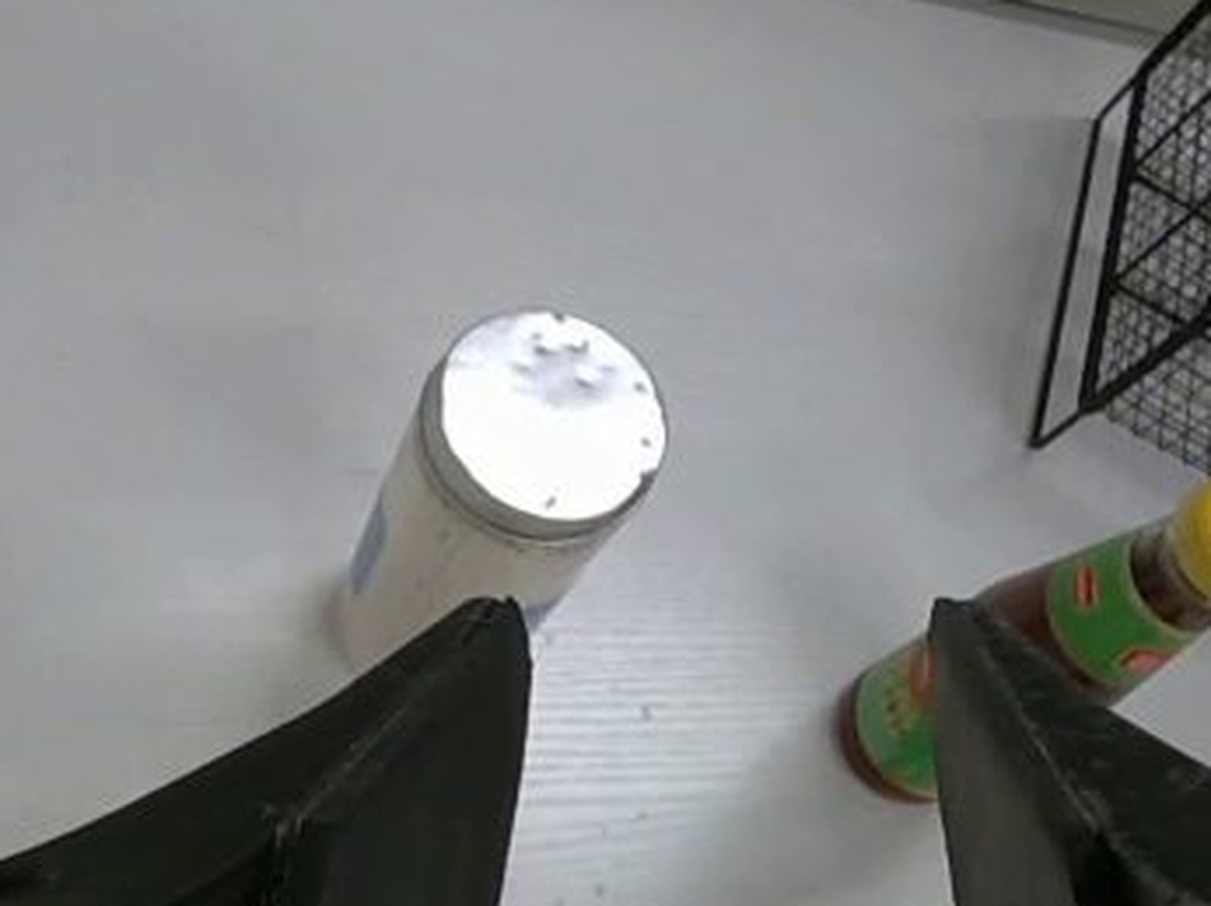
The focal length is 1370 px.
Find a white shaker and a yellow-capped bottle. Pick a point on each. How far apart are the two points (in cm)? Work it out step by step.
White shaker: at (533, 446), depth ≈ 30.9 cm
Yellow-capped bottle: at (1132, 596), depth ≈ 36.6 cm
Gap in the image plane ≈ 15.5 cm
Depth gap = 36.6 - 30.9 = 5.7 cm
Straight-line distance = √(gap in the image plane² + depth gap²) = √(15.5² + 5.7²) = 16.5 cm
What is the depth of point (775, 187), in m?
0.58
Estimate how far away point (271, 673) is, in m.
0.41
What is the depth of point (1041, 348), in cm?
61.1
